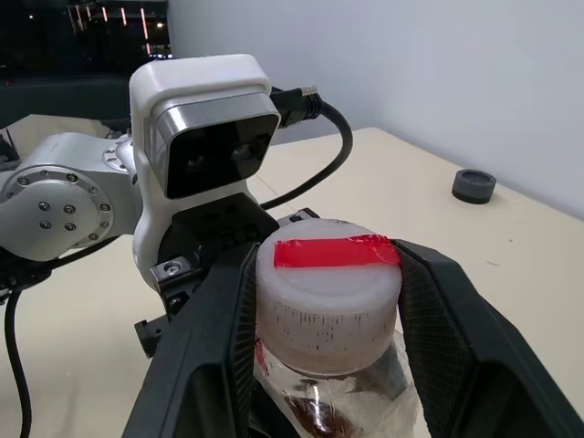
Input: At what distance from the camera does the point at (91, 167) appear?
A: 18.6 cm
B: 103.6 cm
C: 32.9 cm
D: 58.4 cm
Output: A
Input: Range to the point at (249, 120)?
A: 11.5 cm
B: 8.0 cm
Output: A
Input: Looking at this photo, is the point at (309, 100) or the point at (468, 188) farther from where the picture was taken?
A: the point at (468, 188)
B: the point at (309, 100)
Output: A
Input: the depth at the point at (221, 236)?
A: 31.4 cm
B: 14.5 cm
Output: B
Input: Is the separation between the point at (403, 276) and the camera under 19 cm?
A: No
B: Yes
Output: B
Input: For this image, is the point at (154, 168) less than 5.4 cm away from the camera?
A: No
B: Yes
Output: A
